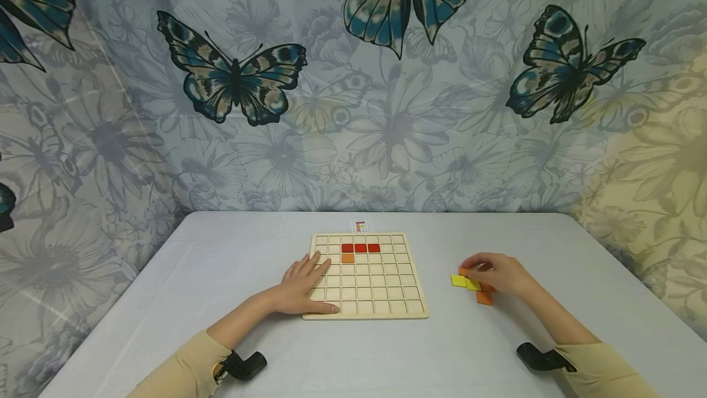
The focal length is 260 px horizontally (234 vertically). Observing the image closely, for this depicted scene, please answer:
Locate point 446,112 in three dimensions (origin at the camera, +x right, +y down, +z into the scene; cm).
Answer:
(20.0, -18.9, 51.1)

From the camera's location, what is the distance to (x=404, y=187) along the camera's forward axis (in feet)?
2.137

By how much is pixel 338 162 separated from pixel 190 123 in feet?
1.043

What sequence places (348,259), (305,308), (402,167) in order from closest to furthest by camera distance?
(305,308) < (348,259) < (402,167)

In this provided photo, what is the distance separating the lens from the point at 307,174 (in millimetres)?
630

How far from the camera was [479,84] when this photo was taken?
1.519 feet

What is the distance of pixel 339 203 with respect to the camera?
70.0 centimetres

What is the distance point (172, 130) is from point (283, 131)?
0.731 ft

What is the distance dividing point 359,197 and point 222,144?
351mm

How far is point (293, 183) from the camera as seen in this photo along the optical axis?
25.82 inches

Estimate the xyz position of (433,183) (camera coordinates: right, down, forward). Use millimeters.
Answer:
(212, -41, 622)

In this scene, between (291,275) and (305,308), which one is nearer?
(305,308)

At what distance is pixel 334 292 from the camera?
0.491m

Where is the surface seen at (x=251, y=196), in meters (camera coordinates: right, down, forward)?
(-0.242, -0.006, 0.670)

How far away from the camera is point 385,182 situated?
628mm

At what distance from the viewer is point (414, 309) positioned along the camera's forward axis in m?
0.457

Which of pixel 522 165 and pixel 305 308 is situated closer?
pixel 305 308

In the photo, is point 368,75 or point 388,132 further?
point 388,132

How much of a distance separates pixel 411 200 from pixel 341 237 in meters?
0.213

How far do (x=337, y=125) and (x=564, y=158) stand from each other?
543 millimetres

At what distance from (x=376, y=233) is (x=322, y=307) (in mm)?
239

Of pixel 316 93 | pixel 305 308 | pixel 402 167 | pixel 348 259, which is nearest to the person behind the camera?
pixel 305 308

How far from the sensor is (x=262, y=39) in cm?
44.1
